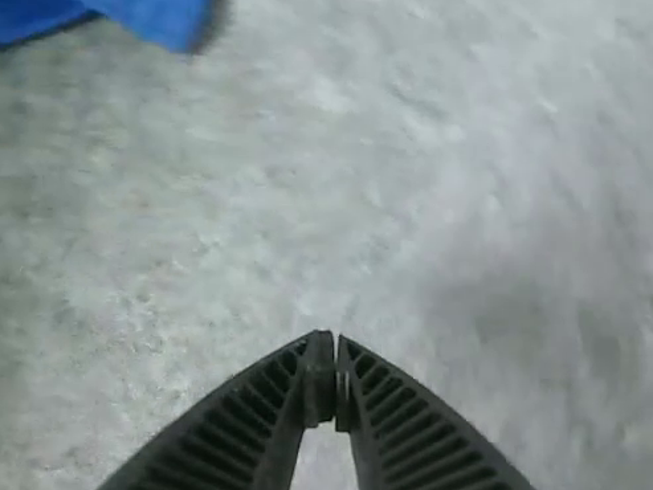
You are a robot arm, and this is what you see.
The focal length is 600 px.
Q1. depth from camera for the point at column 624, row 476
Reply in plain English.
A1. Somewhere near 8.9 in.

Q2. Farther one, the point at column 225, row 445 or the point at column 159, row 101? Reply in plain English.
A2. The farther one is the point at column 159, row 101.

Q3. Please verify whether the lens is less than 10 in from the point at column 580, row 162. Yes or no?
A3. Yes

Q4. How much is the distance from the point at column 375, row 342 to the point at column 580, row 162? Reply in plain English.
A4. They're about 4.0 in apart.

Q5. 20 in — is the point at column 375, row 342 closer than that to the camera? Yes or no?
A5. Yes

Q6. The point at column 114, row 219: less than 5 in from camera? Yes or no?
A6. No

